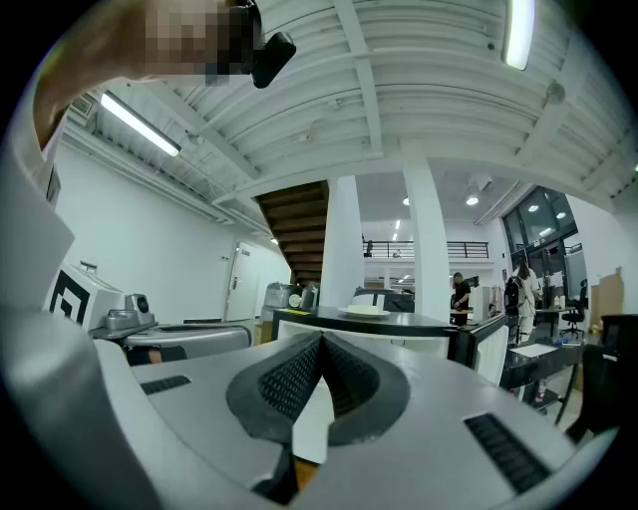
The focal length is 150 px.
Of the spot at (311, 191) and the spot at (440, 268), the one with the larger depth is the spot at (311, 191).
Behind the spot at (427, 214), at a greater camera distance, sits the spot at (325, 193), by 1.05 metres.
The vector from the spot at (402, 304) to the spot at (440, 268) has a length of 0.59 metres.
From where the picture was taken, the spot at (203, 167) is about 1.83 metres away.
As the crow flies, the spot at (311, 191) to the spot at (203, 167) is 1.81 metres.
Looking through the camera, the spot at (288, 199) is about 2.34 metres away.
The depth of the spot at (402, 304) is 1.36 metres.
The spot at (288, 199) lies at a distance from the spot at (325, 193) of about 0.64 metres.
